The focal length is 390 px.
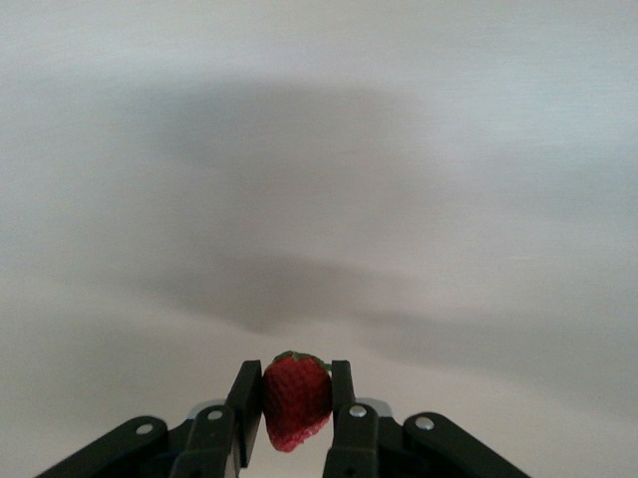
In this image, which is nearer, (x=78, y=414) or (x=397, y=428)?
(x=397, y=428)

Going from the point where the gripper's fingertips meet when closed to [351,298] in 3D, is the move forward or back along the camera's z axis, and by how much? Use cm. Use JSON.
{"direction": "forward", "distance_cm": 5.2}

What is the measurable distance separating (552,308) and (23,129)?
30.3 centimetres

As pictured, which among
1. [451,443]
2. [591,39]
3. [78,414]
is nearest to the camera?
[451,443]

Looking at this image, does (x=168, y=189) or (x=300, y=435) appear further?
(x=168, y=189)

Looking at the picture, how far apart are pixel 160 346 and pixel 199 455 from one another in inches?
6.87

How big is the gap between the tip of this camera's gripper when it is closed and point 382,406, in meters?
0.062

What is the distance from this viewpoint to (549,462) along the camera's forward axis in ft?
0.748

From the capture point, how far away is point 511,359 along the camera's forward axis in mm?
212

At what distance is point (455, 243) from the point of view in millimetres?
197

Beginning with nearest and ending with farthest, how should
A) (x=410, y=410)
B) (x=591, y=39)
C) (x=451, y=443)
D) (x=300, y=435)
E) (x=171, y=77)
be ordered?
(x=451, y=443), (x=300, y=435), (x=591, y=39), (x=171, y=77), (x=410, y=410)

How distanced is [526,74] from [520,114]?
0.017 m

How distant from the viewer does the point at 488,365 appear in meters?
0.215

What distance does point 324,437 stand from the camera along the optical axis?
0.245 meters

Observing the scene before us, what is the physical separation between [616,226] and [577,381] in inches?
3.49

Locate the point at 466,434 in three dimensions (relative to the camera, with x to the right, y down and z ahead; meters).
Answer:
(0.039, 0.052, 0.103)

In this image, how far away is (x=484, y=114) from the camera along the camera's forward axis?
17.6cm

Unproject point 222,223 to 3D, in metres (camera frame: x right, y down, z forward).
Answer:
(-0.055, -0.009, 0.214)

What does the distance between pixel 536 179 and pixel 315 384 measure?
138 mm

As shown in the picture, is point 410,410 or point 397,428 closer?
point 397,428

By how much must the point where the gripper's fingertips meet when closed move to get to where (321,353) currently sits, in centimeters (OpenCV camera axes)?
(1.1, 0.7, 6.6)

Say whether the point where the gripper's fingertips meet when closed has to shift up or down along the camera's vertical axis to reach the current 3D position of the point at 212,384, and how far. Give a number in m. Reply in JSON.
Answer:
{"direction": "down", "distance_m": 0.035}

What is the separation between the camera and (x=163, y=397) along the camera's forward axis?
26.2 cm

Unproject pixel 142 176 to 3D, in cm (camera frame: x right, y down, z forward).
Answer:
(-9.9, -3.5, 21.1)

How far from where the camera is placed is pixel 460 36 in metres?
0.168

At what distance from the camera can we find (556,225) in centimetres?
18.6

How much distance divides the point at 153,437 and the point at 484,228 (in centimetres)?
16.6
